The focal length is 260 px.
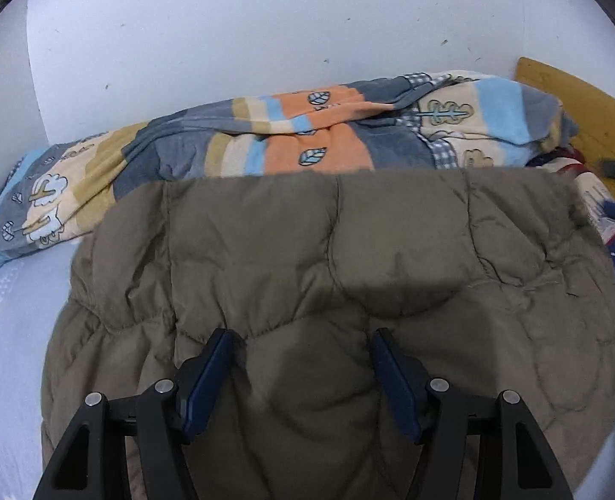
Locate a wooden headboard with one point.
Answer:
(594, 111)

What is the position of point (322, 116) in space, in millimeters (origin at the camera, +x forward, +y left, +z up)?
(427, -28, 240)

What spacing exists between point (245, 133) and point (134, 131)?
1.032 ft

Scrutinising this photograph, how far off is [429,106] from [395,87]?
0.281 feet

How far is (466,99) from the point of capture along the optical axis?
424 millimetres

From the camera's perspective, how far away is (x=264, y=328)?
118 millimetres

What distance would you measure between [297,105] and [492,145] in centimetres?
39.3

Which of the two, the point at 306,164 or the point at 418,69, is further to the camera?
the point at 418,69

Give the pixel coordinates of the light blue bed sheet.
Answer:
[1,346]

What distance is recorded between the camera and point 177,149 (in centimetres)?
36.0

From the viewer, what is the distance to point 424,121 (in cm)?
44.7

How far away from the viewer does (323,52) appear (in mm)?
640

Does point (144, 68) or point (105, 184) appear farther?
point (144, 68)

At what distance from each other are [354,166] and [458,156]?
208 mm

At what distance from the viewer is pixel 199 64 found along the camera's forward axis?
1.975ft

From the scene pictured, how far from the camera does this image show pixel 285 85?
2.304ft

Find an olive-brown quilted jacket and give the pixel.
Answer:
(325, 252)

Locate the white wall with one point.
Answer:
(219, 43)

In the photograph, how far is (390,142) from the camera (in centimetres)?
39.9

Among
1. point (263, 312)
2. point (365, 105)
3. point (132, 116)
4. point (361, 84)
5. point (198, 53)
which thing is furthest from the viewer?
point (132, 116)

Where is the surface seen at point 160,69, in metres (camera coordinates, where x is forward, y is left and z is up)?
(0.577, 0.453, 0.573)
